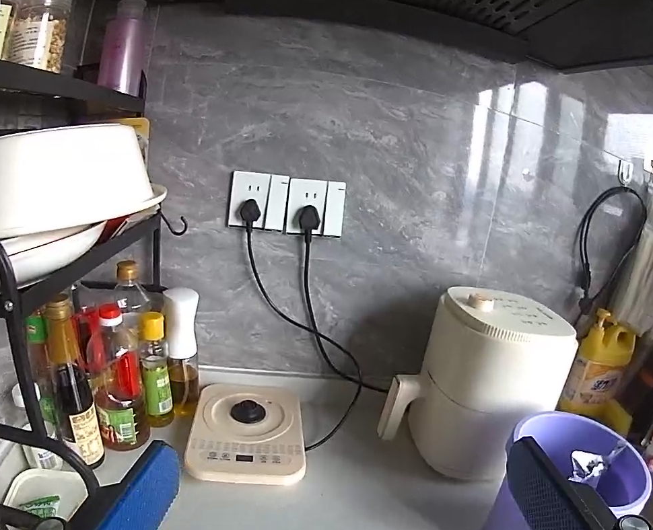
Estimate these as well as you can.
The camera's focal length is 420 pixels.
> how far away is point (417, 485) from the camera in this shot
approximately 20.8 in
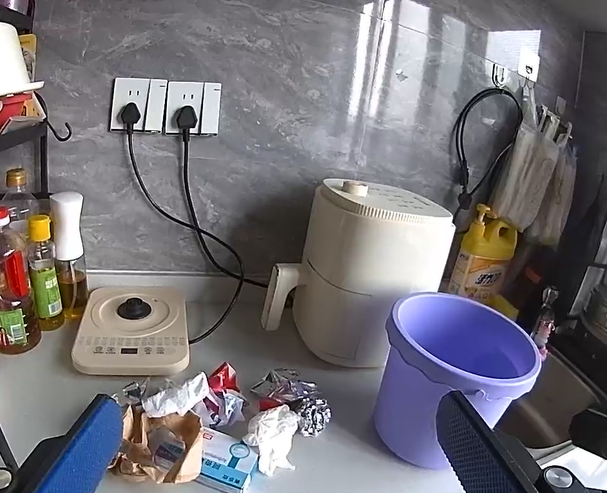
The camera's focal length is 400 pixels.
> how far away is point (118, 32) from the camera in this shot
approximately 20.0 in
